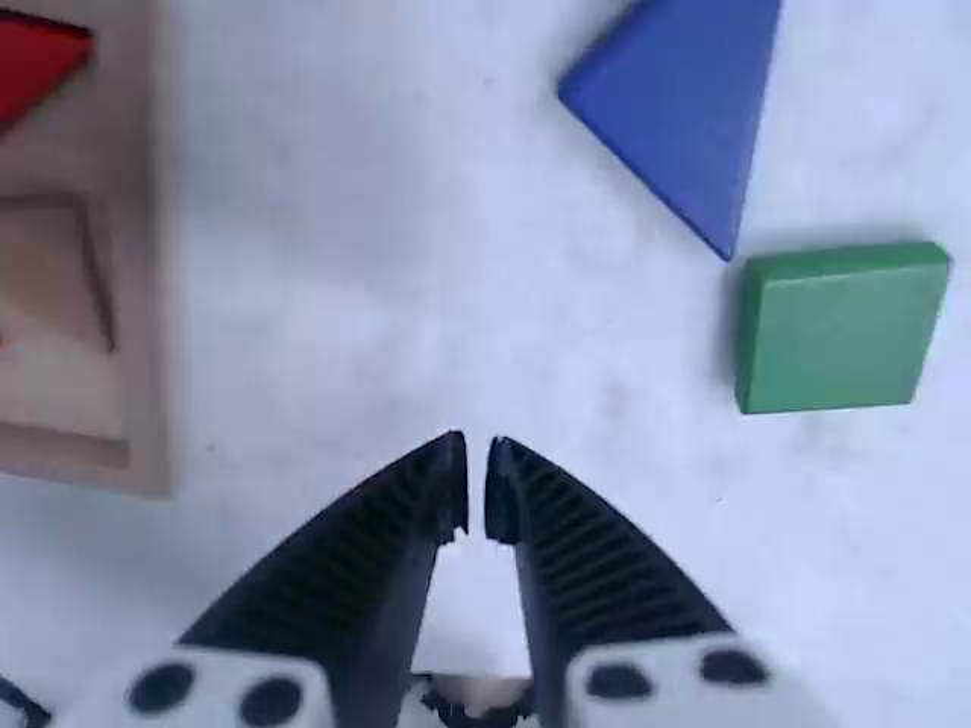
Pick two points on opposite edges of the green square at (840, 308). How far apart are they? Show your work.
Actual span ~ 3.4 cm
Opposite edges: (837, 246), (846, 407)
Apparent span = sqrt((846 - 837)**2 + (407 - 246)**2) = 161 px
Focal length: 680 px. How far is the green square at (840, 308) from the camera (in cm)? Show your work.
Distance = focal length * actual span / apparent span = 680 * 3.4 / 161 = 14.4 cm
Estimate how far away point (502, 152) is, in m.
0.127
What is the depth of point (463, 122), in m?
0.124
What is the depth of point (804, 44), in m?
0.114
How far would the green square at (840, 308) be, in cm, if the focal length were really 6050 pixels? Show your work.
Distance = focal length * actual span / apparent span = 6050 * 3.4 / 161 = 127.8 cm
